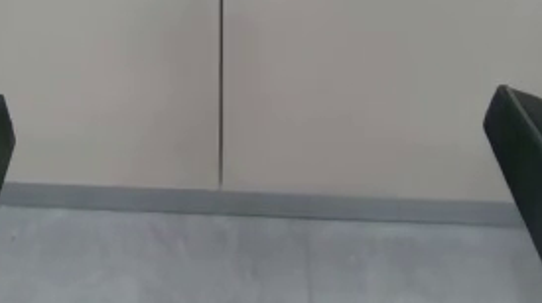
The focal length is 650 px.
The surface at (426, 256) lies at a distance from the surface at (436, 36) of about 15.5 inches.
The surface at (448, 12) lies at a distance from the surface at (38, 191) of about 25.5 inches.
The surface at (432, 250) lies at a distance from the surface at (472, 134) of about 9.4 inches.
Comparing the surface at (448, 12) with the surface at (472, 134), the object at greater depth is the surface at (472, 134).
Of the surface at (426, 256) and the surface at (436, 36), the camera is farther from the surface at (426, 256).
